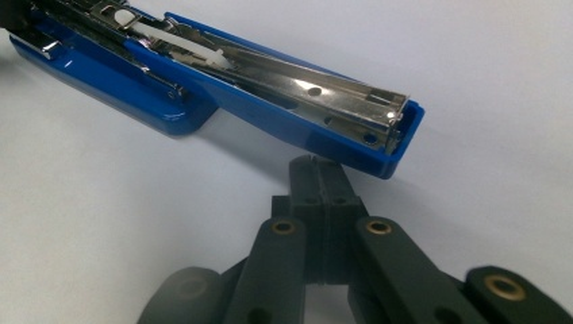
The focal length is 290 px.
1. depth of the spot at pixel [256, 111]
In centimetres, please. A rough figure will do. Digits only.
10
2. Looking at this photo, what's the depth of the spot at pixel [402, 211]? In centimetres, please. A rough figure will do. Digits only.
11
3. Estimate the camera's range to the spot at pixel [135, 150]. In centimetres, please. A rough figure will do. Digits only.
13
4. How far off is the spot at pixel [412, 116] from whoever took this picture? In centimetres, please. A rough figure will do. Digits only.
9
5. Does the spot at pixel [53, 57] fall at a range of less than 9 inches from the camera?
yes
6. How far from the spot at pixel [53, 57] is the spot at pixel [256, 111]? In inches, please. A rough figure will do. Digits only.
5
